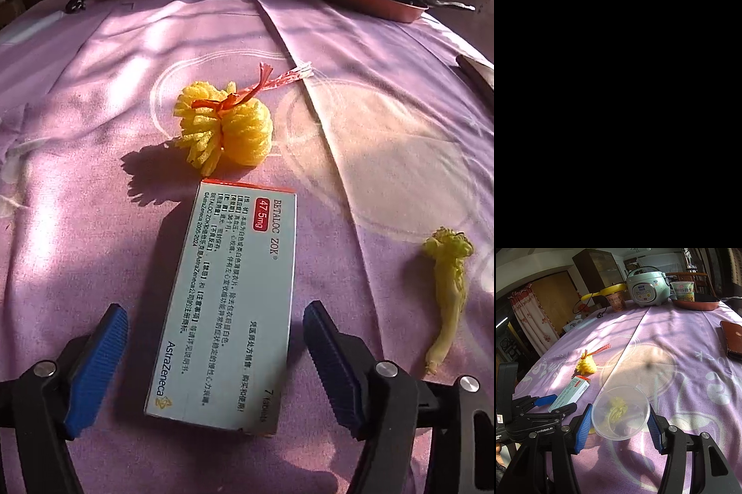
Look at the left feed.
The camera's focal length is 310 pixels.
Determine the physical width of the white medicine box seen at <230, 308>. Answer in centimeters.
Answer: 4.6 cm
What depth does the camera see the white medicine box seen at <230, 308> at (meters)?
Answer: 0.111 m
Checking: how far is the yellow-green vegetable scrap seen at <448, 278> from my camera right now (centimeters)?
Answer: 11.5 cm
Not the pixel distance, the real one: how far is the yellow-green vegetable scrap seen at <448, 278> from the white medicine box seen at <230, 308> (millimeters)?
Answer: 106 mm
